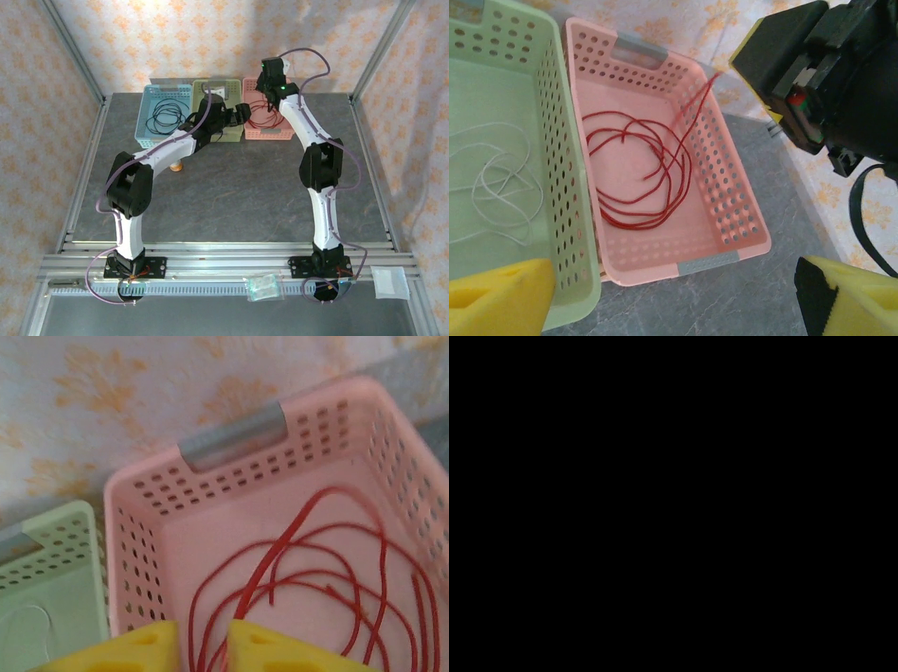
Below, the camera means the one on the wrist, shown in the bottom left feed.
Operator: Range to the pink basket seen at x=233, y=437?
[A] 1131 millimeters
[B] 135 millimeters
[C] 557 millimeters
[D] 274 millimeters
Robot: [D]
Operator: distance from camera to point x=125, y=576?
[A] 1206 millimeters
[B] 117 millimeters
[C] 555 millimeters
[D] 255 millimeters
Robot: [D]
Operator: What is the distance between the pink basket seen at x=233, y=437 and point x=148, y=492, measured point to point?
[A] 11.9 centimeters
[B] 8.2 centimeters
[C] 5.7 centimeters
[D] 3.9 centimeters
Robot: [B]
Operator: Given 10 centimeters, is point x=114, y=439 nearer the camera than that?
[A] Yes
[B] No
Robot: [B]
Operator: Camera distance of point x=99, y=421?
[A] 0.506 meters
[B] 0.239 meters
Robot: [B]
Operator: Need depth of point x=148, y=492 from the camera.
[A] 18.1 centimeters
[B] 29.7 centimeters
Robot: [B]
